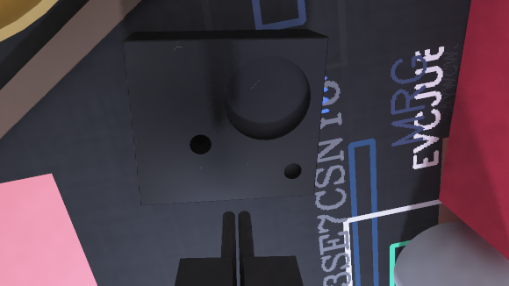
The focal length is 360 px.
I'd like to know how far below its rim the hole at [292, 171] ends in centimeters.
0.4cm
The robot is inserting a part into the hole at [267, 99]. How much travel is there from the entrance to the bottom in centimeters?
0.4cm
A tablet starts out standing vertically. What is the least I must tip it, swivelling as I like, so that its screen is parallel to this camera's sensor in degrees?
64 degrees
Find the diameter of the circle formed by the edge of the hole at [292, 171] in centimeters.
0.8cm
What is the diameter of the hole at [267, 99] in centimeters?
3.5cm
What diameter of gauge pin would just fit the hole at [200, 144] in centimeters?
0.9cm
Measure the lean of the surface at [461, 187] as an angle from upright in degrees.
0 degrees
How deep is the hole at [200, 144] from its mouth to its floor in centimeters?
1.1cm
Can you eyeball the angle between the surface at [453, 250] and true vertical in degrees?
6 degrees
